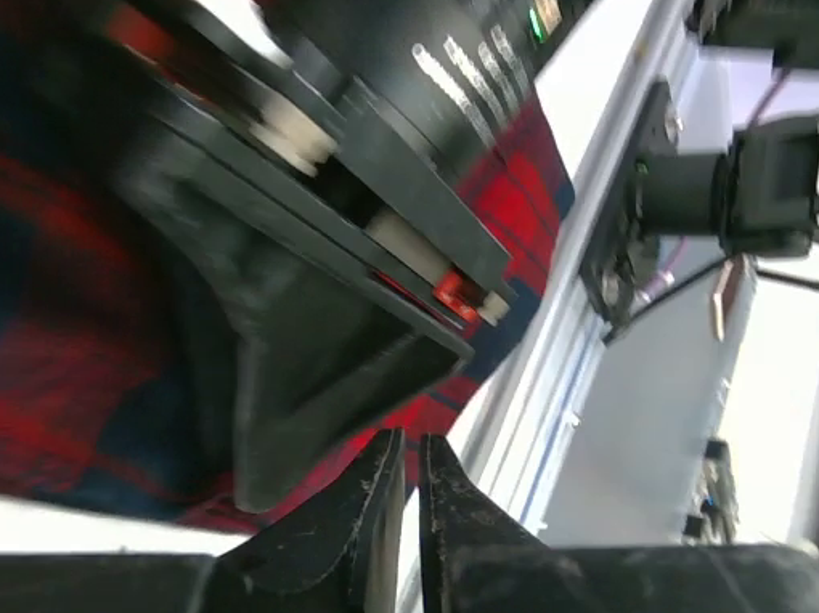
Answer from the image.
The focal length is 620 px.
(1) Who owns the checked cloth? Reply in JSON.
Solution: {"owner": null, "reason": "The photo can't show who owns it."}
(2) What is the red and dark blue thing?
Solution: It is a piece of plaid cloth, possibly a garment.
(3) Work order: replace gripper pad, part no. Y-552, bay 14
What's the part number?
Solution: Y-552
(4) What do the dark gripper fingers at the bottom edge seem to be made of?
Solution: Black plastic or rubber
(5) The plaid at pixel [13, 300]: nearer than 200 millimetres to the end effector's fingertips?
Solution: yes
